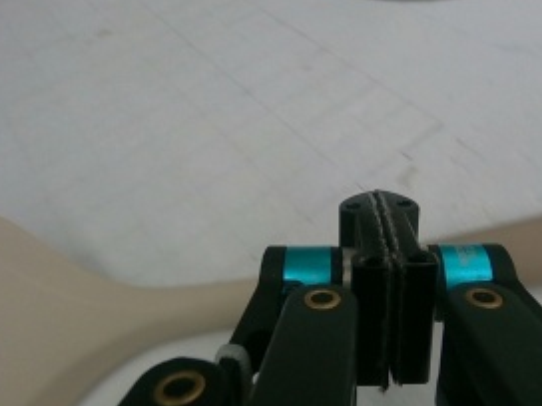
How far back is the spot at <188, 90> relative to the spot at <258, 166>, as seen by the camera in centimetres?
4.0
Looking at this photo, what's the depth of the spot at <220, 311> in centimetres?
12.6
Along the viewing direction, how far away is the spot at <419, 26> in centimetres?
22.0
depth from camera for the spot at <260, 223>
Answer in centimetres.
15.7
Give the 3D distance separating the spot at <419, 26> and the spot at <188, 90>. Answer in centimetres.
12.3
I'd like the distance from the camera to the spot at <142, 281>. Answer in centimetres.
15.1
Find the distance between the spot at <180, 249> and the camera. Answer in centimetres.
15.7
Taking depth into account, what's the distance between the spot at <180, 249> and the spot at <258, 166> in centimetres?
4.5
